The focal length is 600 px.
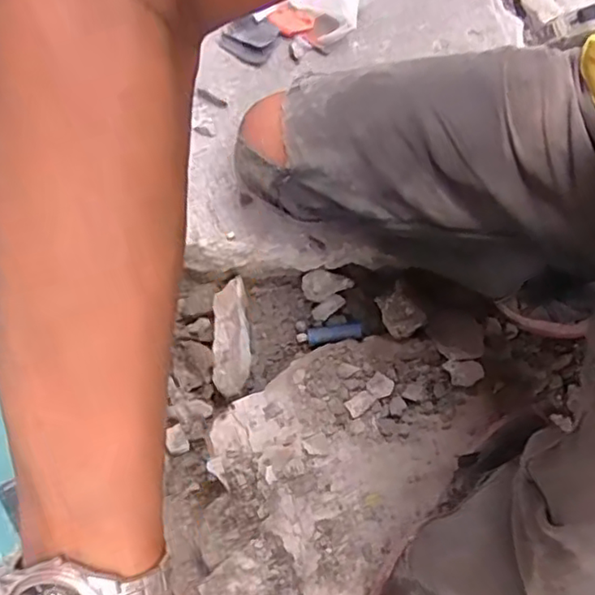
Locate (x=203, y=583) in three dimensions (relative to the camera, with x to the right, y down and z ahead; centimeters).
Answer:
(-9.6, 29.4, 61.2)

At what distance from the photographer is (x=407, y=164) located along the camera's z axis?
1.864 feet

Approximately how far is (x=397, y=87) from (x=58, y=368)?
1.466ft

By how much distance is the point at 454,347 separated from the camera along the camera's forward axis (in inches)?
27.12

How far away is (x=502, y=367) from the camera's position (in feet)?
2.307

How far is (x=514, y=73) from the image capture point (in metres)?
0.534

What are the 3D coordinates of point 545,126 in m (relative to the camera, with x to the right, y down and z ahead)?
(0.211, -0.145, 0.508)

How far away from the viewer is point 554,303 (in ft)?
2.336

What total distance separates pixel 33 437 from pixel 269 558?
0.458m

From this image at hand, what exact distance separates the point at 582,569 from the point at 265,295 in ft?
1.906

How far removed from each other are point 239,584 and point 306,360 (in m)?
0.247

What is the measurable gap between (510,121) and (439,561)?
0.372 metres

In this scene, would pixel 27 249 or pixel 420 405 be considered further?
pixel 420 405

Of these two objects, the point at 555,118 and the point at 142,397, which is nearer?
the point at 142,397

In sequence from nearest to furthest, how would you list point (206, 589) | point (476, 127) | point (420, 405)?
point (476, 127), point (206, 589), point (420, 405)

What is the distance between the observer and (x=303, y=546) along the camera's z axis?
626 millimetres

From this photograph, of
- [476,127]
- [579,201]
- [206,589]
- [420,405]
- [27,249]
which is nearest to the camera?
[27,249]

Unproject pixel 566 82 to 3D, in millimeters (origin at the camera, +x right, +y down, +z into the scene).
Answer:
(231, -184, 514)

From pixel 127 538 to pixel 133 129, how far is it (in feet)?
0.494

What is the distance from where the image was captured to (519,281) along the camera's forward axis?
67.0cm

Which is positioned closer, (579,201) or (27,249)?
(27,249)

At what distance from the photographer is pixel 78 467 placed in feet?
0.736

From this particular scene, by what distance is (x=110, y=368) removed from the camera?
0.217m
